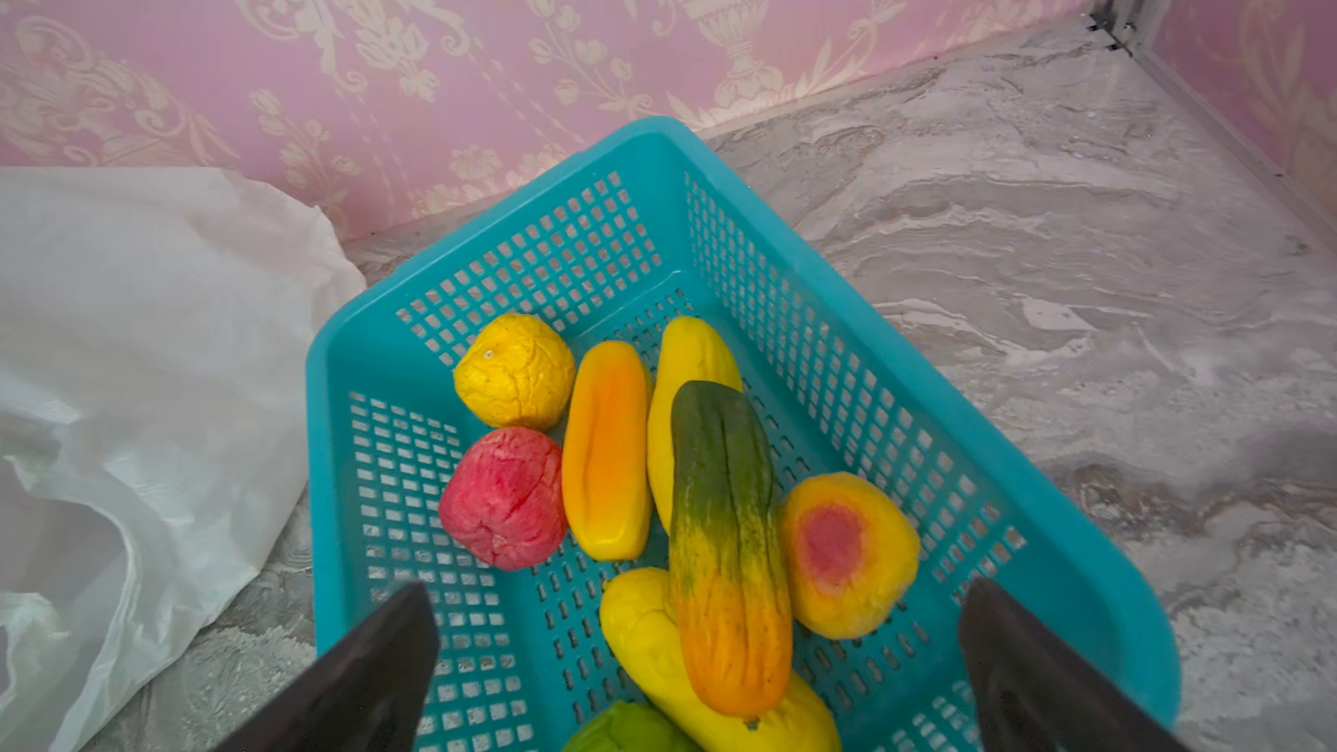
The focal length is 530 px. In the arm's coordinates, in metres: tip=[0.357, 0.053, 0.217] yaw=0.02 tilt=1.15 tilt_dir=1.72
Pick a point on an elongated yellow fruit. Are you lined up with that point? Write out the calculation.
Elongated yellow fruit: at (606, 501)
Where the gripper would land if lowered vertically: (802, 703)
Gap right in the image: about -0.092 m
Gap up in the image: about 0.083 m
Image right, in the arm's axes = (cos(yaw), sin(yaw)) = (cos(0.02), sin(0.02)) = (1.000, 0.020)
Image up, in the arm's axes = (-sin(yaw), cos(yaw)) = (-0.020, 1.000)
Move = gap right * image right + gap up * image up = -0.092 * (1.000, 0.020) + 0.083 * (-0.020, 1.000) = (-0.094, 0.081) m
New position = tip + move = (0.357, 0.053) + (-0.094, 0.081) = (0.263, 0.134) m
Distance to move = sqrt((-0.094)^2 + 0.081^2) = 0.124 m
Lined up (within 0.02 m)? 0.124 >= 0.02, so no
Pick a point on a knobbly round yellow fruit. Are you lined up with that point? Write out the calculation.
Knobbly round yellow fruit: at (517, 369)
Where the gripper would land if lowered vertically: (802, 703)
Gap right in the image: about -0.156 m
Gap up in the image: about 0.162 m
Image right, in the arm's axes = (cos(yaw), sin(yaw)) = (cos(0.02), sin(0.02)) = (1.000, 0.020)
Image up, in the arm's axes = (-sin(yaw), cos(yaw)) = (-0.020, 1.000)
Move = gap right * image right + gap up * image up = -0.156 * (1.000, 0.020) + 0.162 * (-0.020, 1.000) = (-0.159, 0.159) m
New position = tip + move = (0.357, 0.053) + (-0.159, 0.159) = (0.198, 0.212) m
Distance to move = sqrt((-0.159)^2 + 0.159^2) = 0.225 m
Lined up (within 0.02 m)? 0.225 >= 0.02, so no
